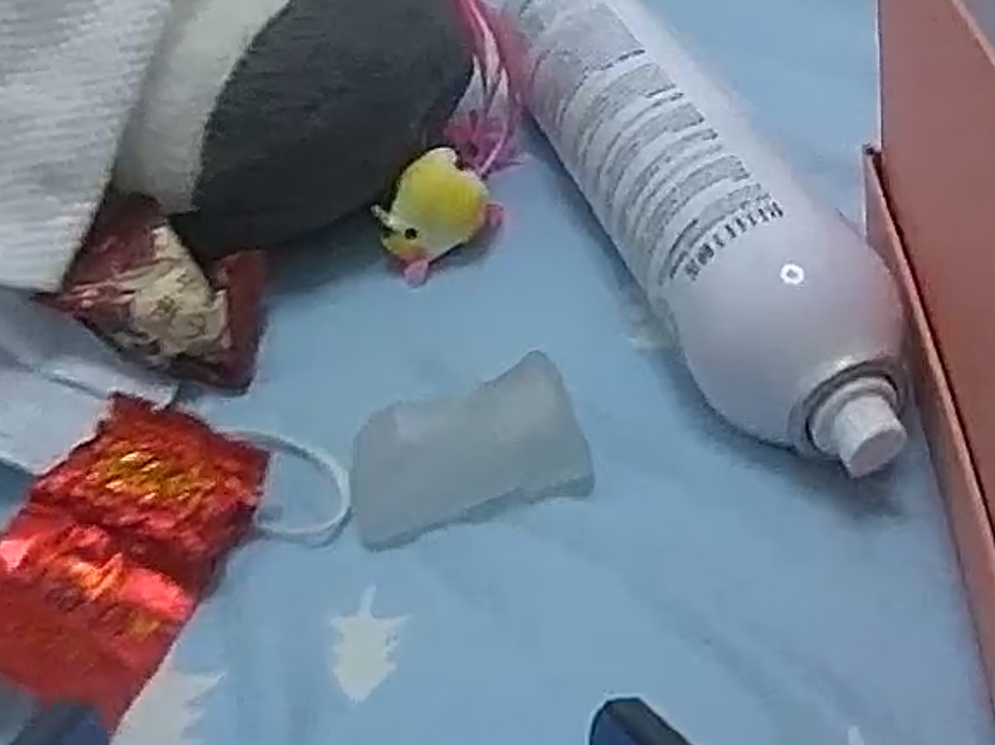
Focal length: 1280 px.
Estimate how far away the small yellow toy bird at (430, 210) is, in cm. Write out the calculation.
Physical size: about 3.8 cm
Endpoints: (383, 247), (478, 174)
Size in pixels = sqrt((478 - 383)^2 + (247 - 174)^2) = 120 px
Depth = focal length * physical size / size in pixels = 1280 * 3.8 / 120 = 40.5 cm
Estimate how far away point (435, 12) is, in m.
0.397
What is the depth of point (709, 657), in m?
0.281
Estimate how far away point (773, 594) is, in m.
0.289
